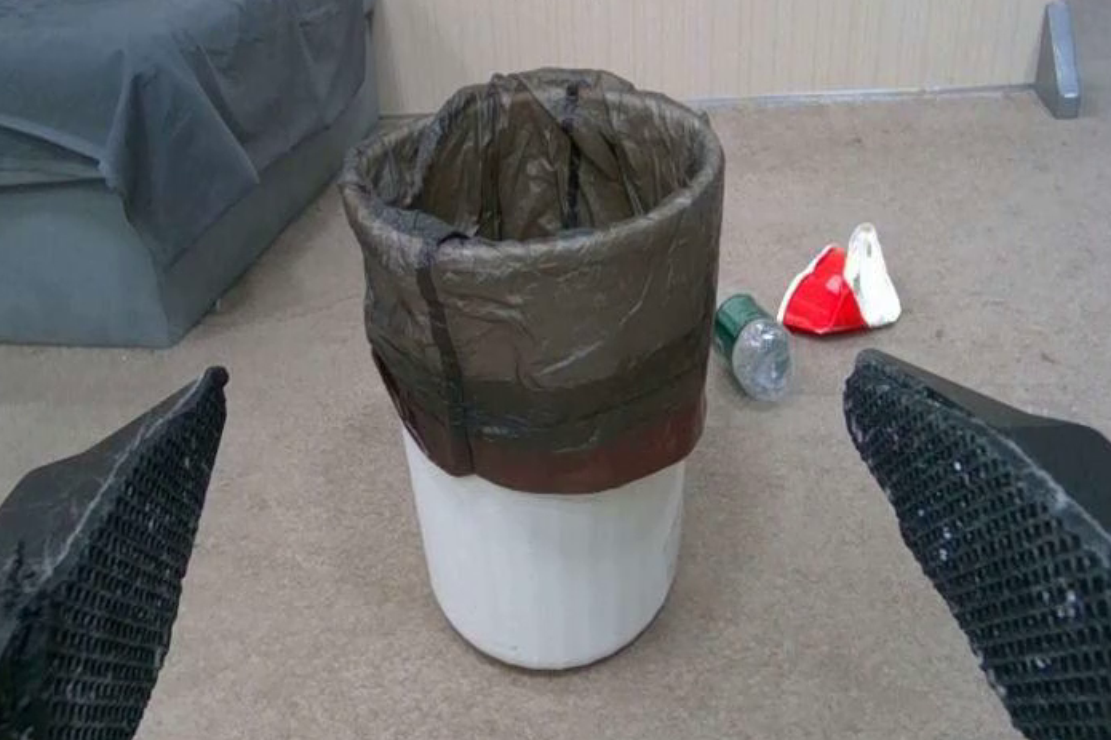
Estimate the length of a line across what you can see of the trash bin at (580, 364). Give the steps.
Physical size ≈ 20.5 cm
Edge pixels: (391, 397), (711, 342)
Size in pixels = √((711 - 391)² + (397 - 342)²) = 325 px
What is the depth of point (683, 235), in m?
0.439
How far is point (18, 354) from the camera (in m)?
1.042
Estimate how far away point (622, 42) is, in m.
1.536
